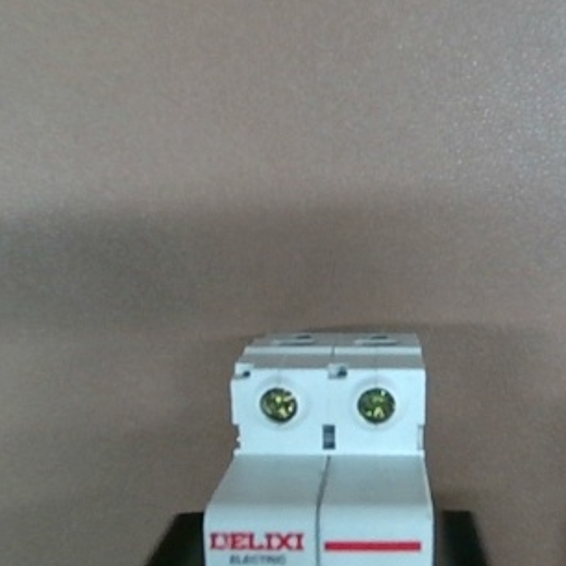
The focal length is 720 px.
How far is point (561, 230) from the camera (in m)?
0.164
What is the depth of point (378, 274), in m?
0.166
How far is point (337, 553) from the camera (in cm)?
10.9
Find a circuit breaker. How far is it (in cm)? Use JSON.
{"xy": [319, 515], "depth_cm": 11.1}
